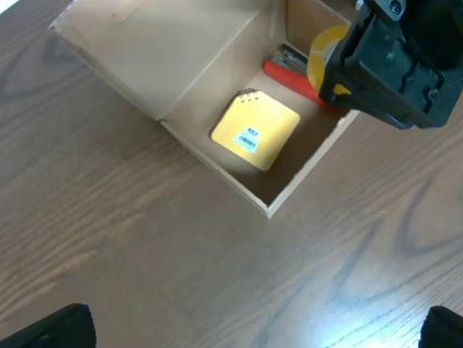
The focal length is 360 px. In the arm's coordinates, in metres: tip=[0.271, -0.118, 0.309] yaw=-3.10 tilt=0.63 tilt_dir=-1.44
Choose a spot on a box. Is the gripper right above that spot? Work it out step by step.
Box: at (179, 51)
Going straight down, the gripper lands at: (270, 275)
Error right in the image ~ -0.091 m
Error up in the image ~ 0.222 m
Image right, in the arm's axes = (cos(yaw), sin(yaw)) = (cos(-3.10), sin(-3.10)) = (-0.999, -0.042)
Image up, in the arm's axes = (-sin(yaw), cos(yaw)) = (0.042, -0.999)
Move = error right * image right + error up * image up = -0.091 * (-0.999, -0.042) + 0.222 * (0.042, -0.999) = (0.100, -0.218) m
Goal = tip + move = (0.271, -0.118) + (0.100, -0.218) = (0.371, -0.336) m
Distance to move = sqrt(0.100**2 + (-0.218)**2) = 0.240 m
Lined up (within 0.02 m)? 0.240 >= 0.02, so no
